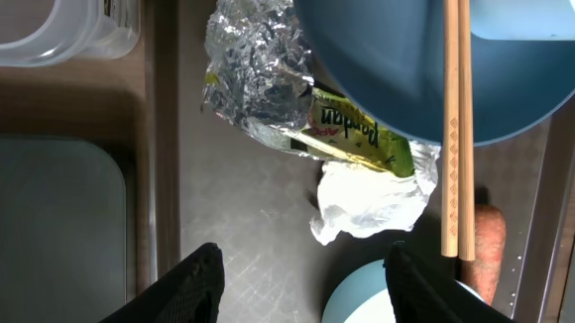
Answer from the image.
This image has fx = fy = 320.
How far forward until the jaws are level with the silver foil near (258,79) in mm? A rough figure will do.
114
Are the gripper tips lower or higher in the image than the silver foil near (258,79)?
lower
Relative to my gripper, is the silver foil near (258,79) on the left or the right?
left
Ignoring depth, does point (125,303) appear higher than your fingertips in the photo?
no
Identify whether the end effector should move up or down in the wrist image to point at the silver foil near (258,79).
up
